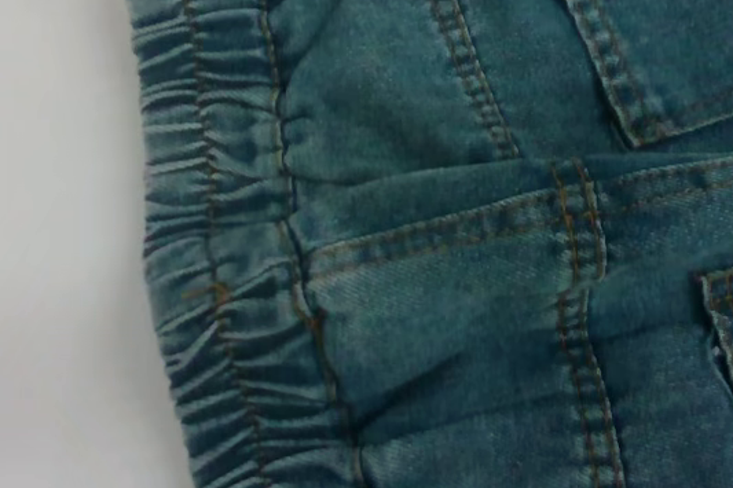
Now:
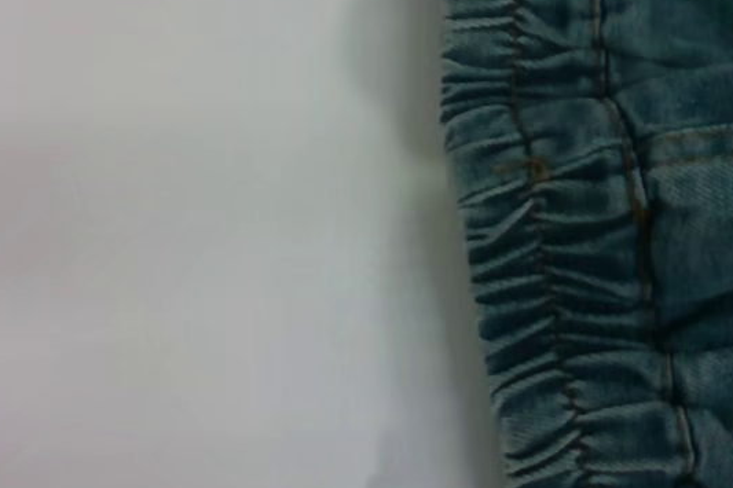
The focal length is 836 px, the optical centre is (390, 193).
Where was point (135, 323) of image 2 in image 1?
out of view
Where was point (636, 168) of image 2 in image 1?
[298, 282]
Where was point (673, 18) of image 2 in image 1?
[346, 143]
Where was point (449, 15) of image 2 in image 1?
[148, 162]
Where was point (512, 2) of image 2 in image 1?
[204, 144]
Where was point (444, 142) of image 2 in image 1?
[144, 275]
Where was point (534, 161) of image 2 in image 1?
[216, 285]
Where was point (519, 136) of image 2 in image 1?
[207, 264]
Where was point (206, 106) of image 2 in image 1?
out of view
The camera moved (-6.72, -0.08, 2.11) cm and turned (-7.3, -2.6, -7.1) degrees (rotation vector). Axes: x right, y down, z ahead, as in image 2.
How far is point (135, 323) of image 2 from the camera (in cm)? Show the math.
Same point in image 1: out of view, so can't triangulate
Depth ≈ 20.3 cm
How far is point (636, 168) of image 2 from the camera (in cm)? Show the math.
Same point in image 1: (298, 282)
Lens distortion: small
Corrected for the turn = (298, 282) rotated by (7.3, 2.6, 7.1) degrees = (333, 166)
Shift in x = 333 - 636 = -303 px
Pixels from centre = 333 - 390 = -57 px
Depth = (focal length * move right - pixels from centre * move ahead) / shift = (836 * (-6.72) - (-57) * 2.11) / (-303) = (-5617.92 - (-120.27)) / (-303) = -5497.65 / (-303) = 18.1 cm
